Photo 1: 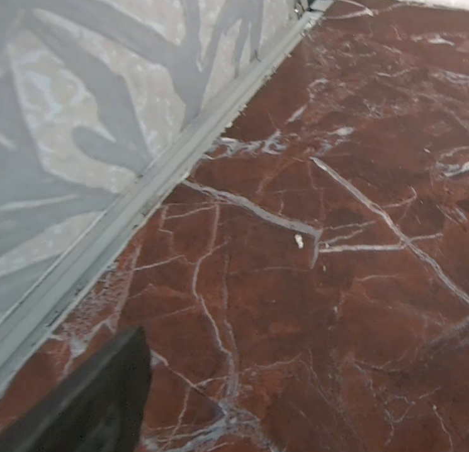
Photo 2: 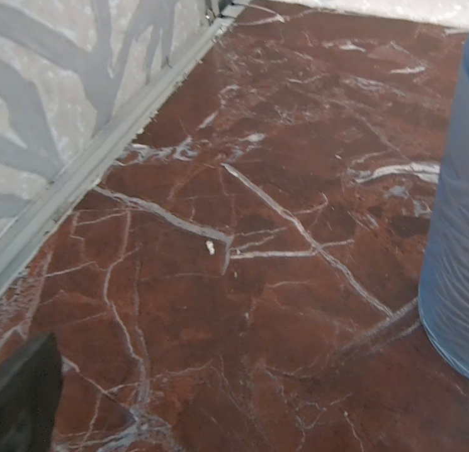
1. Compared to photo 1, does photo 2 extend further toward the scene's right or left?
Right.
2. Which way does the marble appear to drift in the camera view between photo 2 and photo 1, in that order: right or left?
Right.
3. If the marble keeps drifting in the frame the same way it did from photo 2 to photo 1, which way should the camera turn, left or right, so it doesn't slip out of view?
Right.
